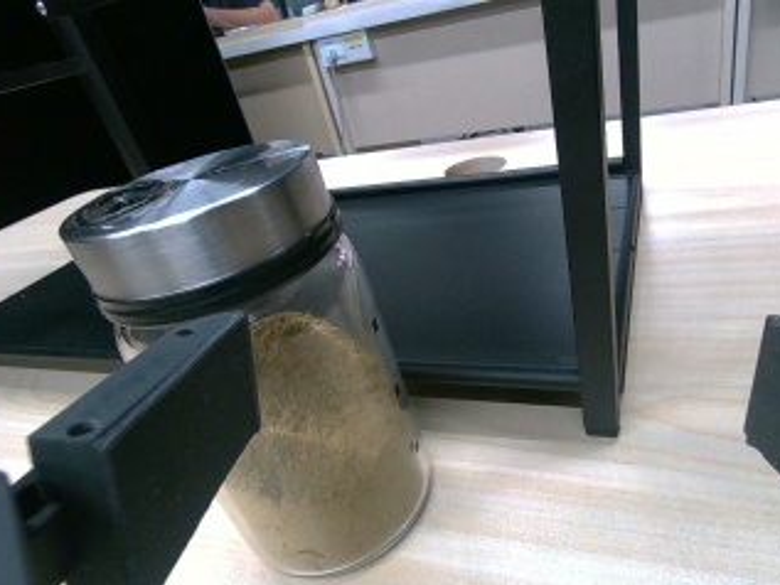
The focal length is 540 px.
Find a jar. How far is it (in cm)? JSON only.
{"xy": [212, 239], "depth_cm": 7.8}
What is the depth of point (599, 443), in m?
0.129
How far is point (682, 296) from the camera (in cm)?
17.5
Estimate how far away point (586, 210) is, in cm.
9.9
